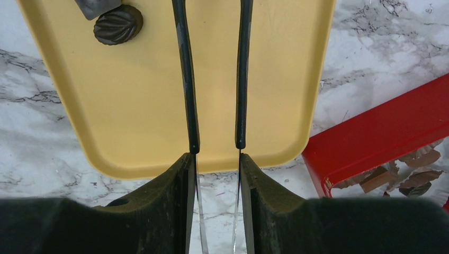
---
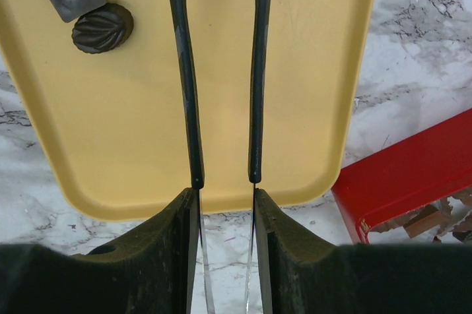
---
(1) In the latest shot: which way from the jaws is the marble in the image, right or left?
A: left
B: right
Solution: B
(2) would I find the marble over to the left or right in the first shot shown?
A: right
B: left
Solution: A
